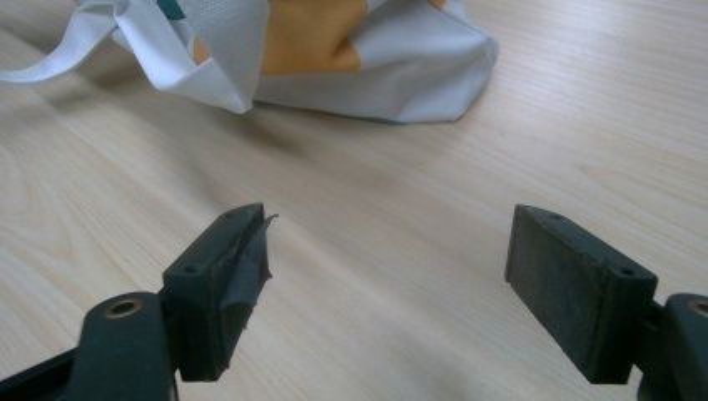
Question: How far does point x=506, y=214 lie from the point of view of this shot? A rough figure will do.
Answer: 17cm

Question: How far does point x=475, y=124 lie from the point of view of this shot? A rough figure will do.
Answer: 21cm

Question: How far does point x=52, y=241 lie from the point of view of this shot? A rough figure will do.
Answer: 18cm

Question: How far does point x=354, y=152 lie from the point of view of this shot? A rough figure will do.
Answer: 20cm

